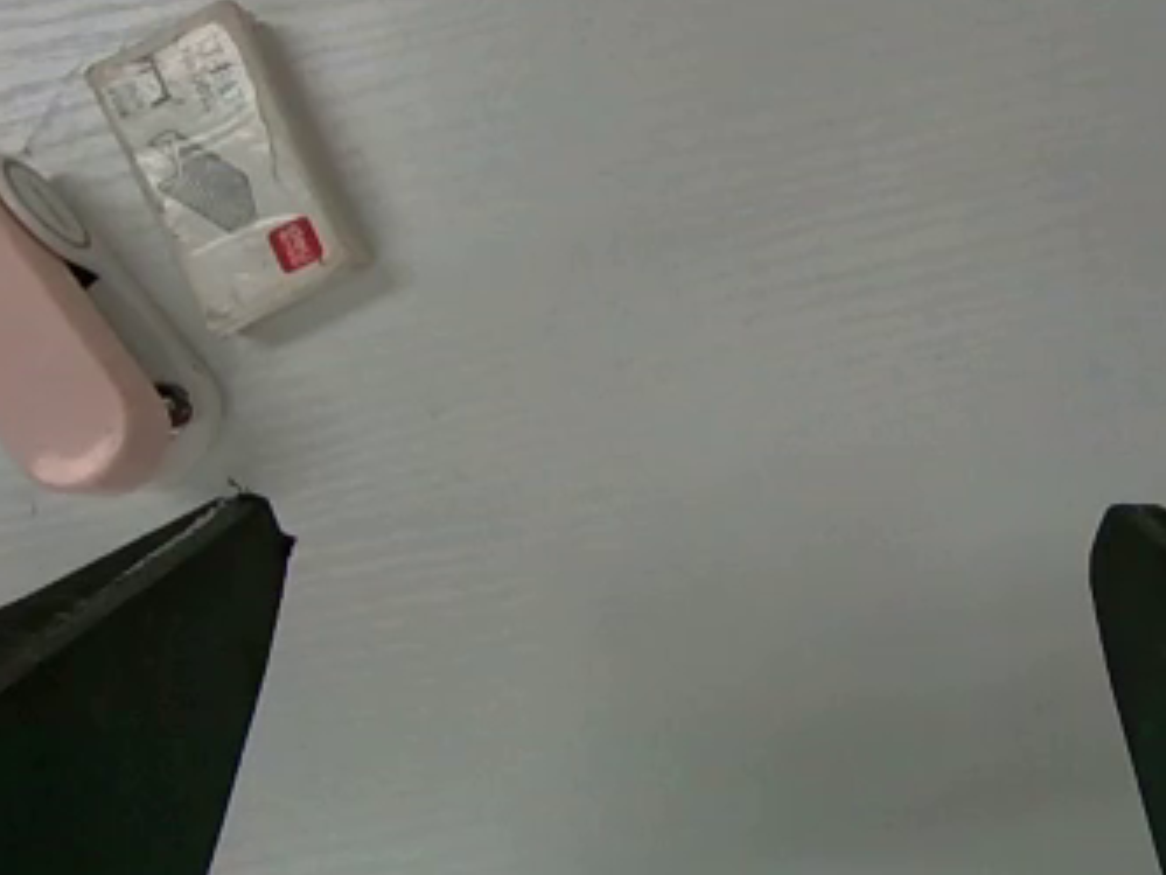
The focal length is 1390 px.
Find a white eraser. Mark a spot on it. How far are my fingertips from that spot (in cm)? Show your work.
Where the fingertips would meet: pixel (678, 534), depth ≈ 14.9 cm
White eraser: pixel (187, 99), depth ≈ 24.8 cm
Forward = object depth - fingertip depth = 24.8 - 14.9 = 9.9 cm
Right of the fingertips ≈ -8.8 cm
Down from the fingertips ≈ -6.4 cm
Straight-line distance = √(forward² + right² + down²) = √(9.9² + (-8.8)² + (-6.4)²) = 14.7 cm
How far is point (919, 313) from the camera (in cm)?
26.7
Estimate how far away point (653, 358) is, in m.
0.27
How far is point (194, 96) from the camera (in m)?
0.25
